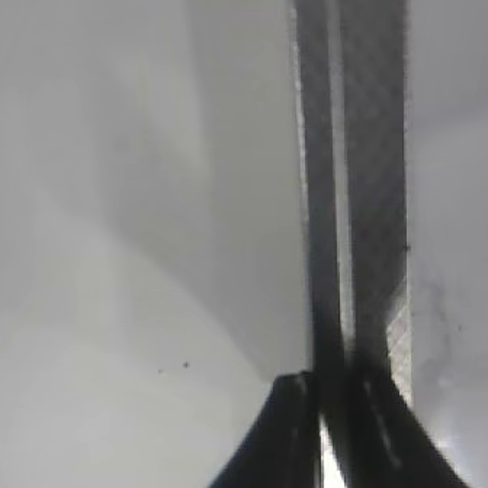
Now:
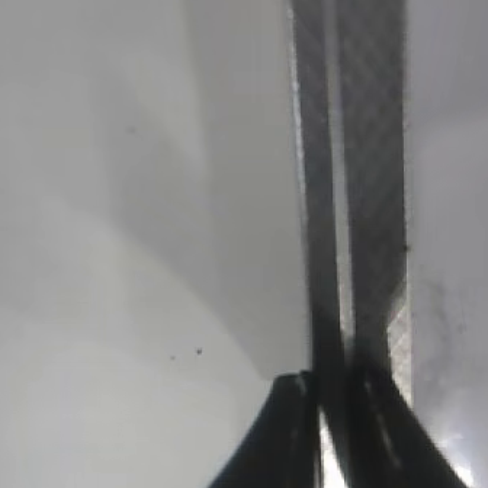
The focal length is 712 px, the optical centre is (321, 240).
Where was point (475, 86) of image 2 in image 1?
[469, 97]
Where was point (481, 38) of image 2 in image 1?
[475, 49]
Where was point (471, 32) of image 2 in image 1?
[465, 44]
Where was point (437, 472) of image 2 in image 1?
on the gripper
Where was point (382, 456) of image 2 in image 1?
on the gripper
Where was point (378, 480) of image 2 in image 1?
on the gripper
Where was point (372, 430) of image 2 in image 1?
on the gripper
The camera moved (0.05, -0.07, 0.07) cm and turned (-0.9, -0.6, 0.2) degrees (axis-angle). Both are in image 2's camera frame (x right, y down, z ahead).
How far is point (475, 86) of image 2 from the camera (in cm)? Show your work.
Same point in image 1: (469, 97)
Lens distortion: small
With the camera's turn undone = (469, 97) rotated by (0.9, 0.6, -0.2) degrees = (477, 84)
Shift in x = 477 - 475 = 2 px, too small to triangulate
Estimated depth ~ 14.9 cm
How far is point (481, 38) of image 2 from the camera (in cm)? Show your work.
Same point in image 1: (475, 49)
Lens distortion: small
With the camera's turn undone = (475, 49) rotated by (0.9, 0.6, -0.2) degrees = (483, 36)
Shift in x = 483 - 481 = 2 px, too small to triangulate
Estimated depth ~ 14.6 cm
